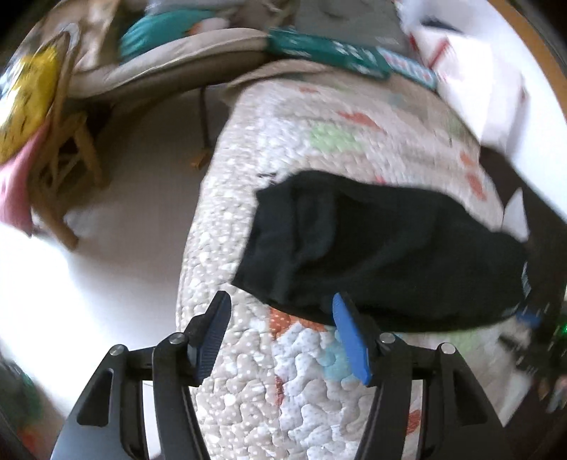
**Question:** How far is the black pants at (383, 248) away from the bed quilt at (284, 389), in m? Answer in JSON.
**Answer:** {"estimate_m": 0.150}

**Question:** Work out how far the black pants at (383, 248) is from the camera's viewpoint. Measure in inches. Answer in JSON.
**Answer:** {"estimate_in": 7.4}

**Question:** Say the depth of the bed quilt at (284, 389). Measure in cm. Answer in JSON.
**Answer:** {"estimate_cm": 13.6}

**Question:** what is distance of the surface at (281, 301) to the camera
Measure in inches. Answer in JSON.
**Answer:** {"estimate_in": 6.2}

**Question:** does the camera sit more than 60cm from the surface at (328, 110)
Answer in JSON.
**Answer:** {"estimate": false}

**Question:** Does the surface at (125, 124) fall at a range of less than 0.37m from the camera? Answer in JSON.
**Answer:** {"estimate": false}

